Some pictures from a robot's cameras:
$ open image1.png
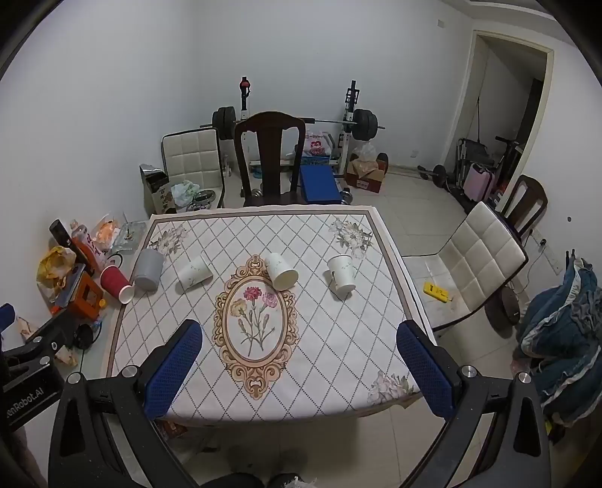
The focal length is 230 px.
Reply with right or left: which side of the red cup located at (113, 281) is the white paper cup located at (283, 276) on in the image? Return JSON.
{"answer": "right"}
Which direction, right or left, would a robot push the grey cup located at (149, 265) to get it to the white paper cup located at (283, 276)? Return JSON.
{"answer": "right"}
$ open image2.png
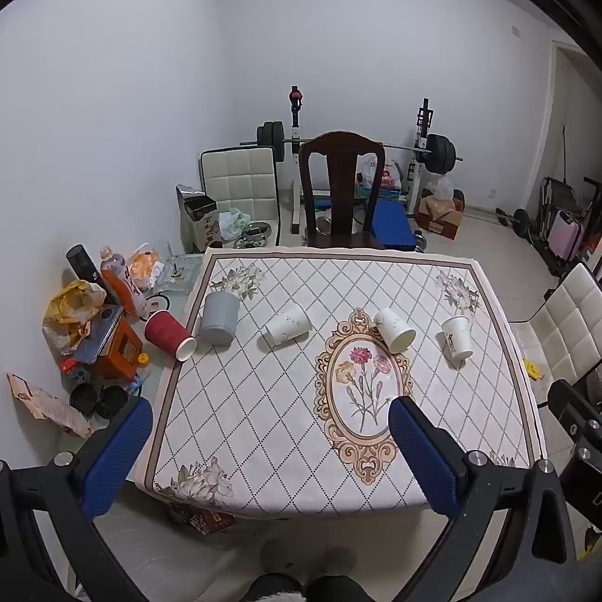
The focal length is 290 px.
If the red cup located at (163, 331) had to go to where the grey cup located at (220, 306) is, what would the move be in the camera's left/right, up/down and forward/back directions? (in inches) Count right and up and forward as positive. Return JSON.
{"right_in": 5.0, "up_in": 2.2, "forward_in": 1.0}
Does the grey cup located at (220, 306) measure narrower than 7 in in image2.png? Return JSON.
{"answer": true}
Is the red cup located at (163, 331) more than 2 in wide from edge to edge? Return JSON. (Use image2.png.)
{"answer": true}
